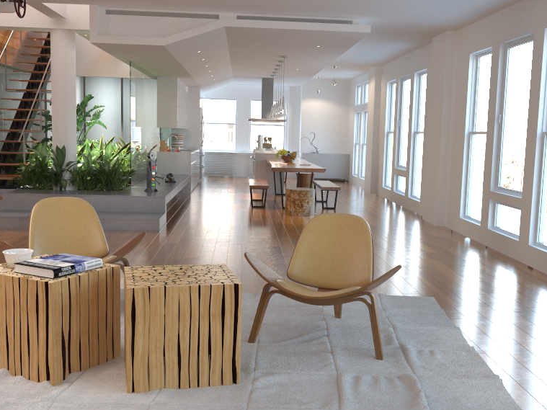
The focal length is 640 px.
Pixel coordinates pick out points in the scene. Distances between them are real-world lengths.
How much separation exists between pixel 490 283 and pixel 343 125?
1224 cm

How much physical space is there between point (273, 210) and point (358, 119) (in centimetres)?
685

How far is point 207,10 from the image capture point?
308 inches

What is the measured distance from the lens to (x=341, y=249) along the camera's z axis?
413 centimetres

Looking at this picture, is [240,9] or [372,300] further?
[240,9]

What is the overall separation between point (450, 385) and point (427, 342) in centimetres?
67

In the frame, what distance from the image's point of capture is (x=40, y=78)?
1122 cm

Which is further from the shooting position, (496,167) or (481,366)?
(496,167)

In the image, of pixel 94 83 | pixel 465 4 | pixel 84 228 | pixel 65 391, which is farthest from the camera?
pixel 94 83

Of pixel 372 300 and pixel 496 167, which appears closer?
pixel 372 300

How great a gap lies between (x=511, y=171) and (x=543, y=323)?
9.81 feet

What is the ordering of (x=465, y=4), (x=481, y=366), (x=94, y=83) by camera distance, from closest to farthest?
(x=481, y=366), (x=465, y=4), (x=94, y=83)

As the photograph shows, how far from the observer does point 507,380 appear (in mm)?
3307

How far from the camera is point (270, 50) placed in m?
9.96

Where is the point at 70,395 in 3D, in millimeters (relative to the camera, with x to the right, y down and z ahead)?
(-945, 893, 3010)

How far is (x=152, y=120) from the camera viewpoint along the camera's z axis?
1214cm

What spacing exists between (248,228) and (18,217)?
111 inches

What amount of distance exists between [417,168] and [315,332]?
7.28m

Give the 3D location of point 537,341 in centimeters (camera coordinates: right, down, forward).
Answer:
(167, 86, 397)

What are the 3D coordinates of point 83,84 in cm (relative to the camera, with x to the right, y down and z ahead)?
(-387, -245, 1320)

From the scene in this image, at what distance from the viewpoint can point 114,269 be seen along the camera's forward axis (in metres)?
3.47

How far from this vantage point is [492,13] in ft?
24.2

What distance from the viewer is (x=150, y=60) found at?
9663mm
